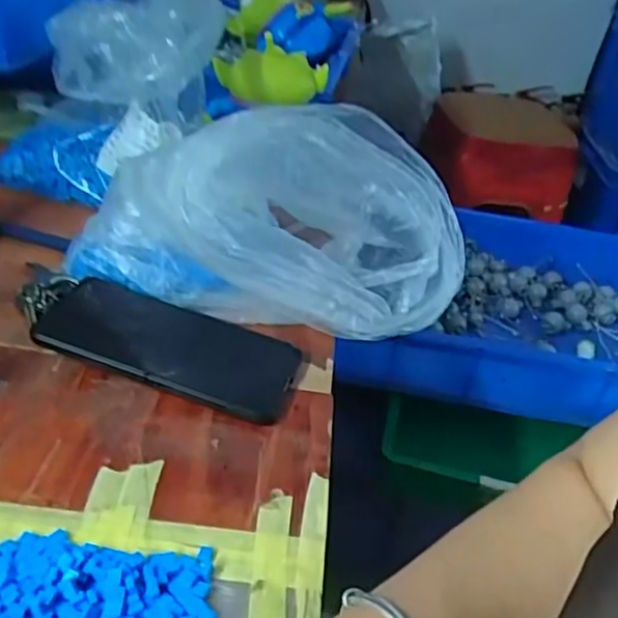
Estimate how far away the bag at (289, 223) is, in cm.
48.6
